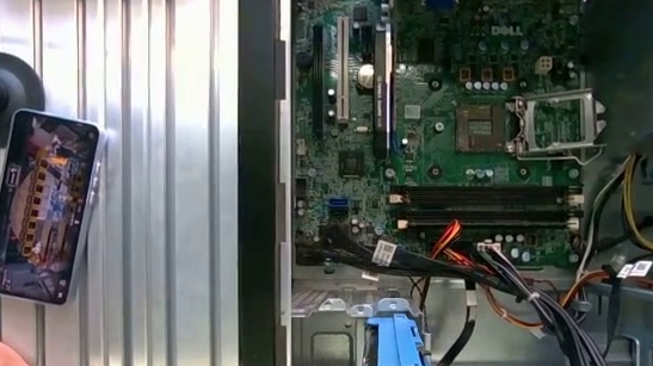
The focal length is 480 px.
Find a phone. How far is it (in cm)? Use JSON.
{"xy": [39, 205], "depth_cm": 41.0}
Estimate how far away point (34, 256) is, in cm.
41.1
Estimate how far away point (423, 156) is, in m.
0.402
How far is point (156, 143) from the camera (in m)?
0.419
